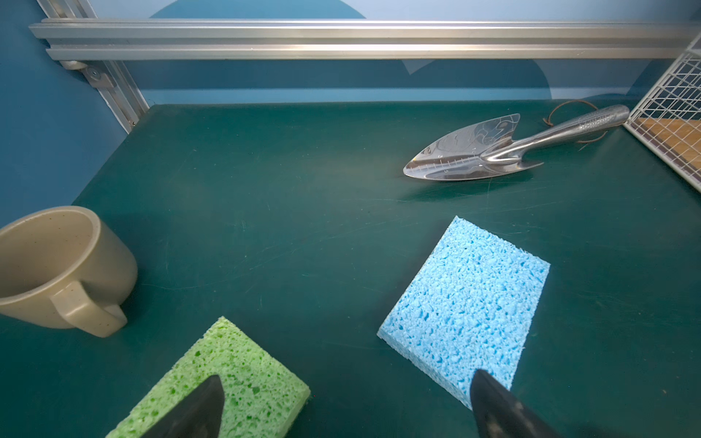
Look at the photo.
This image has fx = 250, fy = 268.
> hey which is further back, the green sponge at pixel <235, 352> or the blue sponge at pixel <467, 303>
the blue sponge
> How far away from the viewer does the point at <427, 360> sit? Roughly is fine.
14 cm
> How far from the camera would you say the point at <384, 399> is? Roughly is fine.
14 cm
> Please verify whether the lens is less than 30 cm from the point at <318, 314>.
yes
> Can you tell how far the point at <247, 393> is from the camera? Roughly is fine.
13 cm
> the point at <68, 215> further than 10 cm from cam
yes
